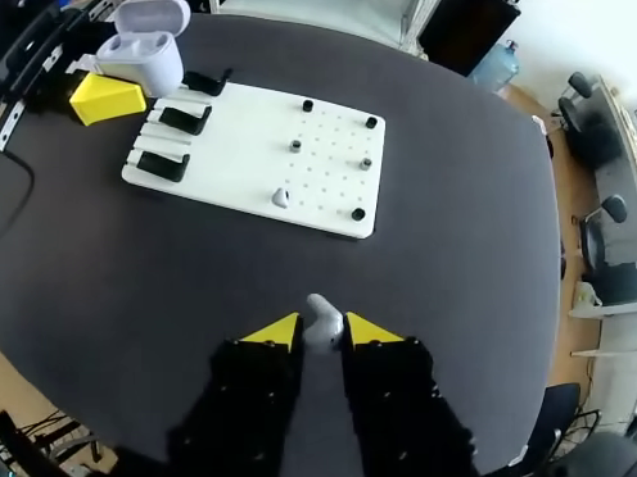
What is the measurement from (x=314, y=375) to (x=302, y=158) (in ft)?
0.754

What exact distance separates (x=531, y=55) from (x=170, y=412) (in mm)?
2424

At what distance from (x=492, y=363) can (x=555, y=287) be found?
19.1 centimetres

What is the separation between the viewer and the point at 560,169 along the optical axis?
139.7 cm

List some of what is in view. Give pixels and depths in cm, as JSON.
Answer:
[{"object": "tabletop", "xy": [450, 254], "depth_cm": 30.0}]

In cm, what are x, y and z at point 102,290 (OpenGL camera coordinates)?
(-24.1, -6.3, -22.7)

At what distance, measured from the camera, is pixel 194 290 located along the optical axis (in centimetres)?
24.8

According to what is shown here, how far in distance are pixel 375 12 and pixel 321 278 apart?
1722 millimetres

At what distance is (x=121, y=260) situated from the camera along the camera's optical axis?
0.239 metres

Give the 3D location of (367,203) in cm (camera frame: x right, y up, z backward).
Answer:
(5.4, 3.8, -29.0)

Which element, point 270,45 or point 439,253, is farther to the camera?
point 270,45

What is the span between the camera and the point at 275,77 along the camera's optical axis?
1.022ft

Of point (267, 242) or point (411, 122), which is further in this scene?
point (411, 122)

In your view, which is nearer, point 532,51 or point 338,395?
point 338,395

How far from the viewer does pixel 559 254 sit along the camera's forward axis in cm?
33.8

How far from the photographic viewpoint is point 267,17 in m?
1.106

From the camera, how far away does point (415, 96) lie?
34.3cm

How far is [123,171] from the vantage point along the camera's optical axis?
251 mm
